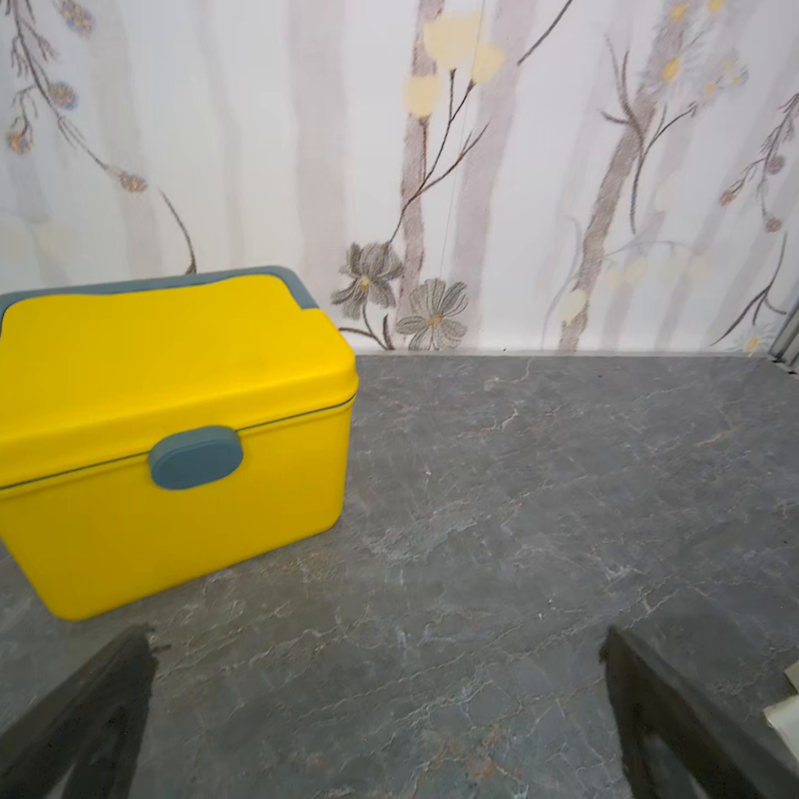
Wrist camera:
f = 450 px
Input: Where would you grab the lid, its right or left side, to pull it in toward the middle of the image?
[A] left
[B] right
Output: [B]
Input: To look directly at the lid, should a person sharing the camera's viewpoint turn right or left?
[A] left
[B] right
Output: [A]
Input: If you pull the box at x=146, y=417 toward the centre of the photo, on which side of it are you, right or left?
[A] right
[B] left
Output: [A]
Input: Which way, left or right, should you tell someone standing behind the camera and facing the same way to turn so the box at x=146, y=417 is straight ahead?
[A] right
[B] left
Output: [B]
